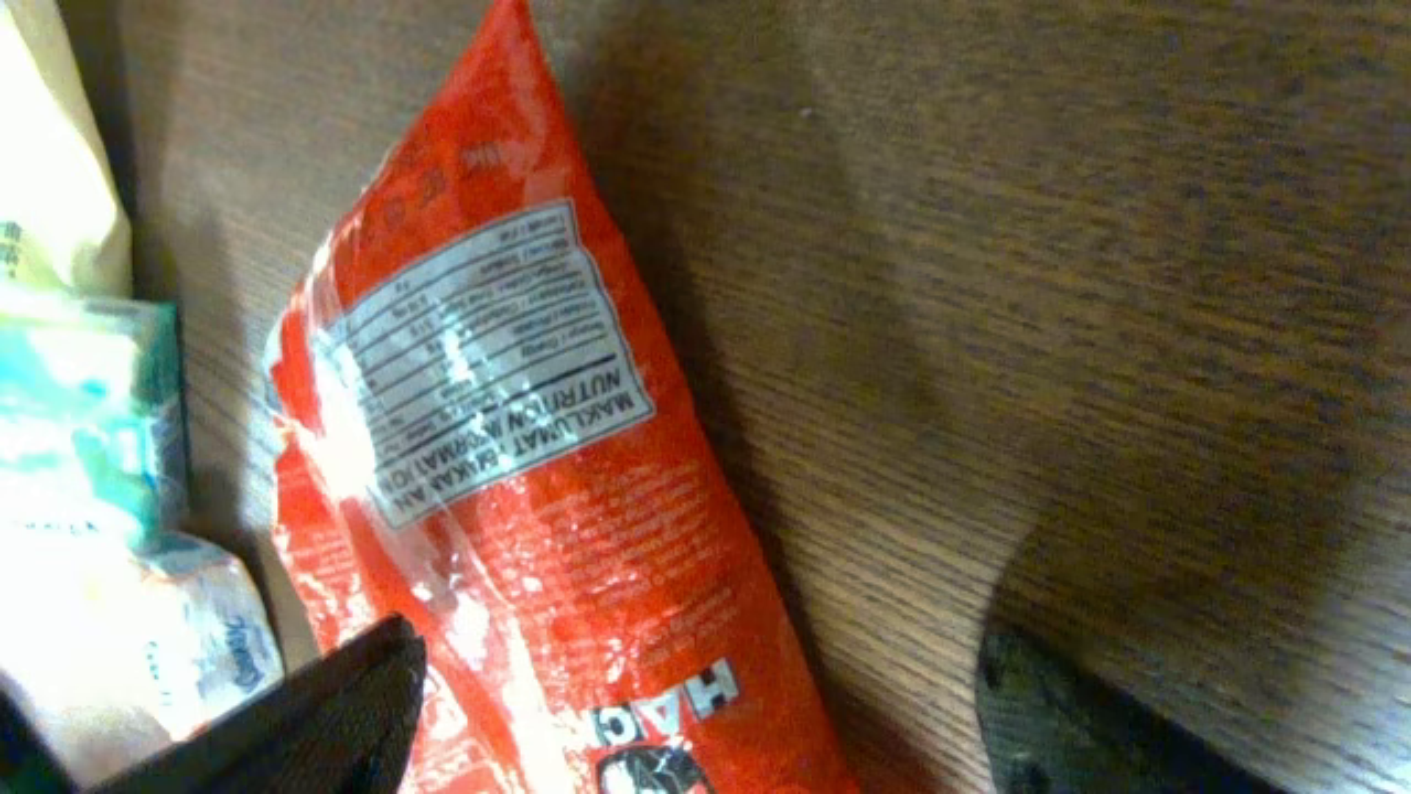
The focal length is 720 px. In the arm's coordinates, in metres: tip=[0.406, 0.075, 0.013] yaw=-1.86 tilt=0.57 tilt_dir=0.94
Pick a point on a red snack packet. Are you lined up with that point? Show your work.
Red snack packet: pixel (508, 503)
Spot straight below the gripper: (697, 657)
Gap right in the picture ≈ -0.021 m
Gap up in the picture ≈ 0.021 m
Picture right, in the arm's axes = (cos(yaw), sin(yaw)) = (cos(-1.86), sin(-1.86)) = (-0.285, -0.958)
Picture up, in the arm's axes = (-sin(yaw), cos(yaw)) = (0.958, -0.285)
Move = gap right × picture right + gap up × picture up = -0.021 × (-0.285, -0.958) + 0.021 × (0.958, -0.285) = (0.026, 0.014) m
Target = tip + move = (0.406, 0.075) + (0.026, 0.014) = (0.432, 0.089) m
Length of the move = √(0.026² + 0.014²) = 0.030 m
Lined up (within 0.02 m)? 0.030 ≥ 0.02, so no
